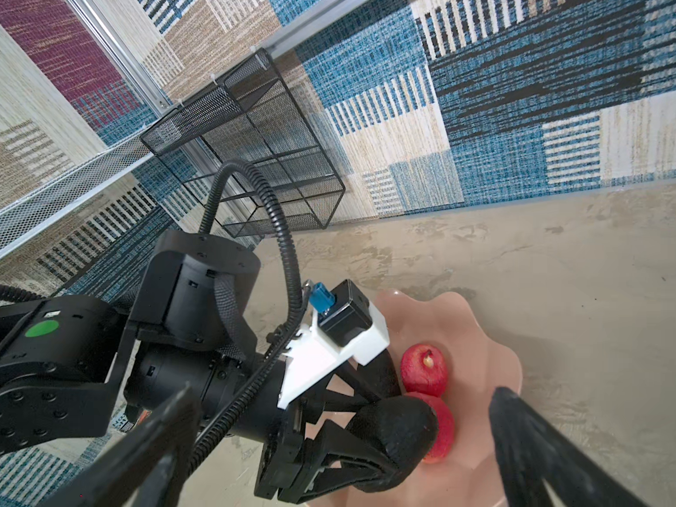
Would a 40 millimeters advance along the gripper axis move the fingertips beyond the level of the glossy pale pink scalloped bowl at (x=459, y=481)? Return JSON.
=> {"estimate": false}
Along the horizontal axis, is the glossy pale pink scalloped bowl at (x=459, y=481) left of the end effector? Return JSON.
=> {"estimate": false}
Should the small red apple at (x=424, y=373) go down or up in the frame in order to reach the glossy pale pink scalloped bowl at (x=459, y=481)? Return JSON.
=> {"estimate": "down"}
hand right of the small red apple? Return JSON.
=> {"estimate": false}
